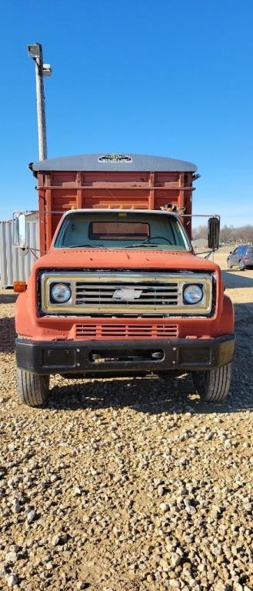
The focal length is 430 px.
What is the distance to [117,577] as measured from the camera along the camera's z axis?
2.12 m

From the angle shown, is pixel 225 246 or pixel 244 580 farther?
pixel 225 246

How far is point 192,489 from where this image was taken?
285cm

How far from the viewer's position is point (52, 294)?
11.8 feet

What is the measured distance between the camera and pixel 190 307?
367cm

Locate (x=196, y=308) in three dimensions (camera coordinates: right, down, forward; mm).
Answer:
(598, 115, 3670)

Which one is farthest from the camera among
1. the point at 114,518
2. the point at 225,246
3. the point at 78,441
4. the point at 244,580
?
the point at 225,246

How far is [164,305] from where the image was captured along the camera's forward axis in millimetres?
3650

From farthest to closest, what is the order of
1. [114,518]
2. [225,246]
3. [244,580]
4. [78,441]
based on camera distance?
[225,246]
[78,441]
[114,518]
[244,580]

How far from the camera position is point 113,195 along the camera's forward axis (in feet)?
22.3

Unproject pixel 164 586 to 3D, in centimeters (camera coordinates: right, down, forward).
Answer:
(18, 139, 206)

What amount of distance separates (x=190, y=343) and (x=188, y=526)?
4.87 feet

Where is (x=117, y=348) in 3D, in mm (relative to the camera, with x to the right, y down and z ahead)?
(-76, 442, 3557)

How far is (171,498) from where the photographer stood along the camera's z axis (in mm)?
2750

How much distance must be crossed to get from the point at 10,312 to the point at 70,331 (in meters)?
6.37

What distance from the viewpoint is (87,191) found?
269 inches

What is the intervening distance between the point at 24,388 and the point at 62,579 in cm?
204

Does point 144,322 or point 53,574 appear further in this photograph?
point 144,322

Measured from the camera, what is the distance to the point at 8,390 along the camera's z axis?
474cm

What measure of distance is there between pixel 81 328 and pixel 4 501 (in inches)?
55.3

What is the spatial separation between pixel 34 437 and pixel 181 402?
155 cm

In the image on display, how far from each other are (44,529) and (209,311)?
2.08 meters

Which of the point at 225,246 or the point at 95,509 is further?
the point at 225,246
